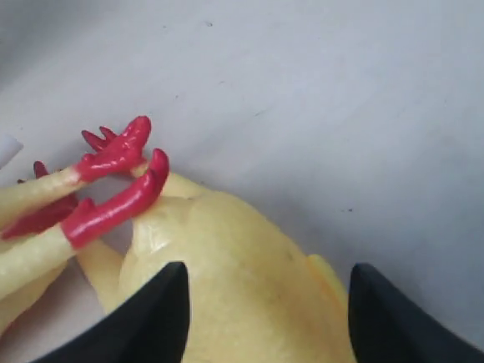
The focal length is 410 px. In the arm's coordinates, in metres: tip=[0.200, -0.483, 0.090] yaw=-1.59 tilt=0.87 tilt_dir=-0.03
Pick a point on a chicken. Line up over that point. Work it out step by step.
Chicken: at (269, 340)
Going straight down, the gripper lands at: (269, 319)
Gap right in the image ≈ 0.001 m
Gap up in the image ≈ -0.006 m
Image right, in the arm's axes = (cos(yaw), sin(yaw)) = (cos(-1.59), sin(-1.59)) = (-0.019, -1.000)
Image up, in the arm's axes = (-sin(yaw), cos(yaw)) = (1.000, -0.019)
Move = gap right × image right + gap up × image up = 0.001 × (-0.019, -1.000) + (-0.006) × (1.000, -0.019) = (-0.006, -0.001) m
New position = tip + move = (0.200, -0.483) + (-0.006, -0.001) = (0.194, -0.484) m
Length of the move = √((-0.006)² + (-0.001)²) = 0.006 m
Lined up already (within 0.02 m)? 0.006 < 0.02, so yes
